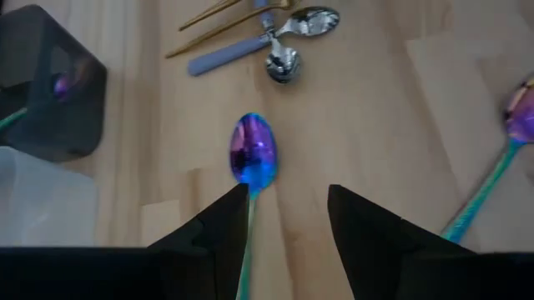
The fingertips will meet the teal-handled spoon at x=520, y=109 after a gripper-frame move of 176 mm right, 18 mm up and 102 mm forward.
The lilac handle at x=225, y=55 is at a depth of 281 mm.
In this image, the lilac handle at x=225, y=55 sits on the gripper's left.
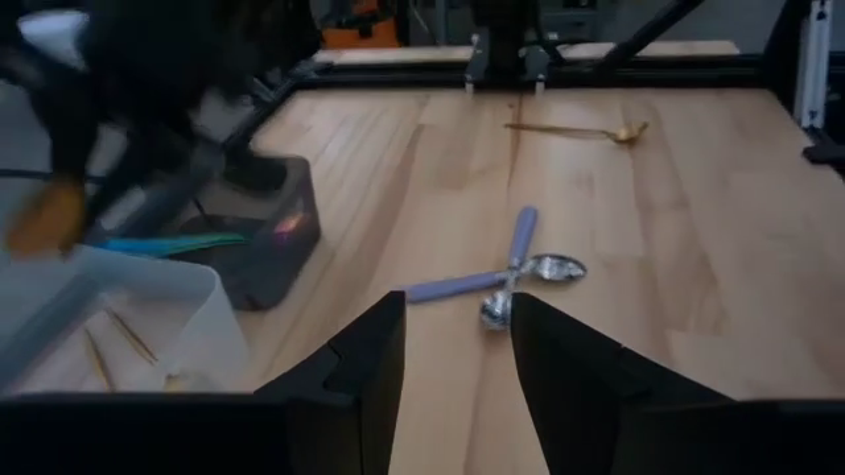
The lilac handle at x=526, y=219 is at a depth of 428 mm.
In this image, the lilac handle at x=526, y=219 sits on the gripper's right.
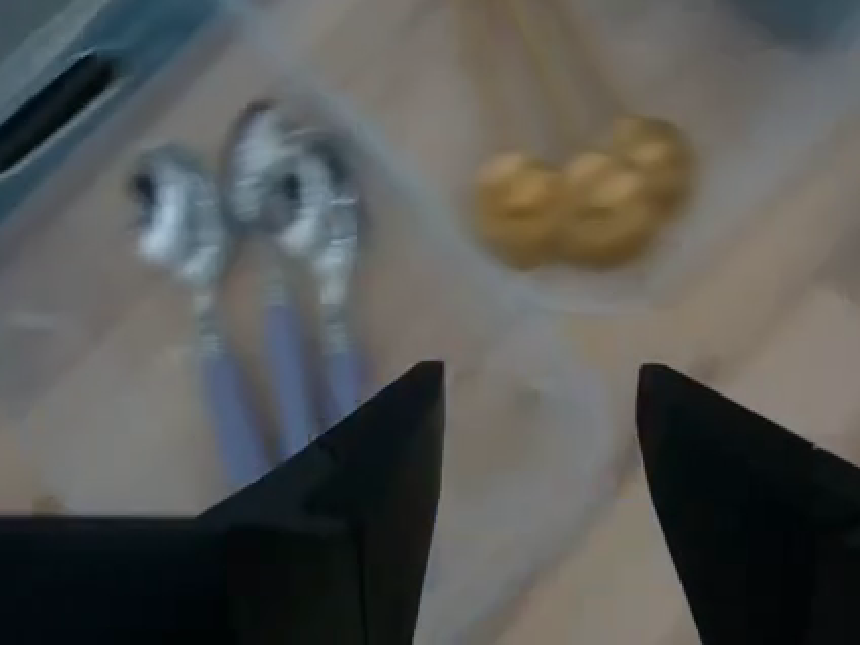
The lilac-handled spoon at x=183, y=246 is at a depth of 248 mm.
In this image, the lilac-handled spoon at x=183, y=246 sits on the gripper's left.
